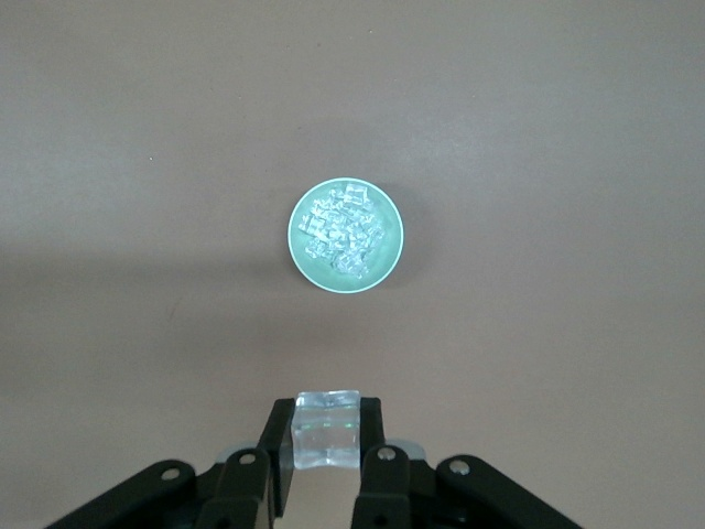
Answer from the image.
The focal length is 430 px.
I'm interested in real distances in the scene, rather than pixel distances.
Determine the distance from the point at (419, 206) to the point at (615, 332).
12.1 in.
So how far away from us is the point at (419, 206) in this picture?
21.2 in.
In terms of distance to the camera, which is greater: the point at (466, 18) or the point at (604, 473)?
The point at (604, 473).
